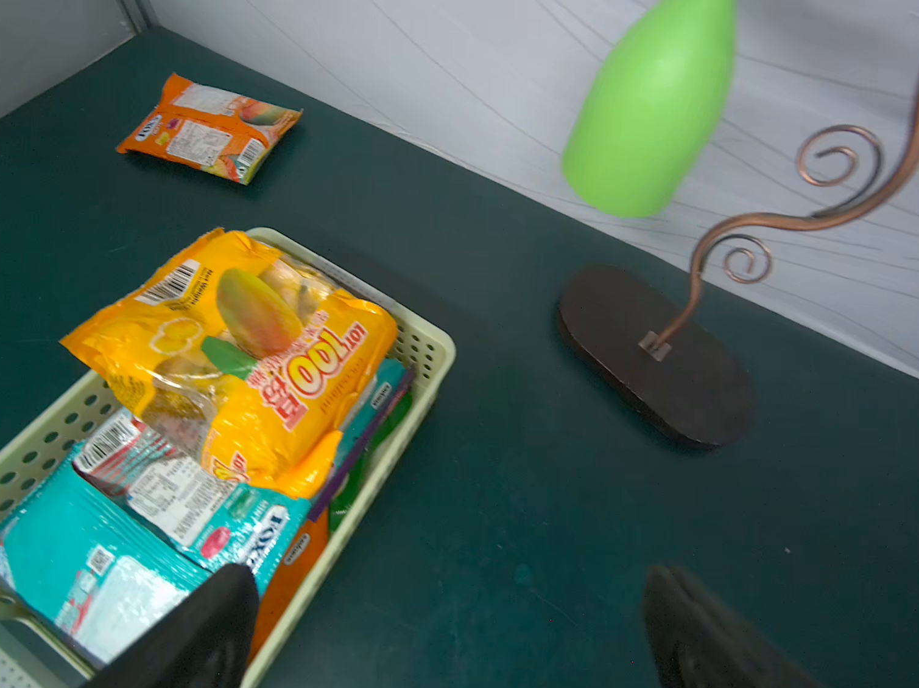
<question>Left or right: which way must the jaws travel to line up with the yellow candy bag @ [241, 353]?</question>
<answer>Left</answer>
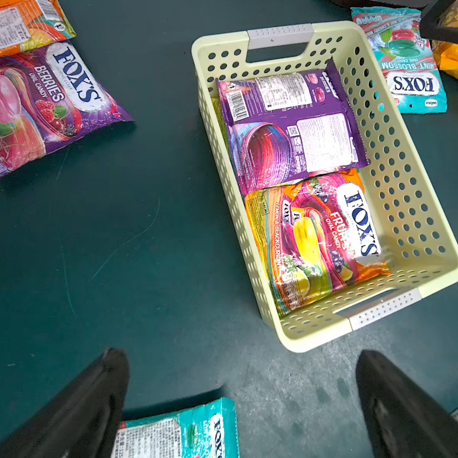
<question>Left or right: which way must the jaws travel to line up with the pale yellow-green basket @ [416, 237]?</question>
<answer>Right</answer>
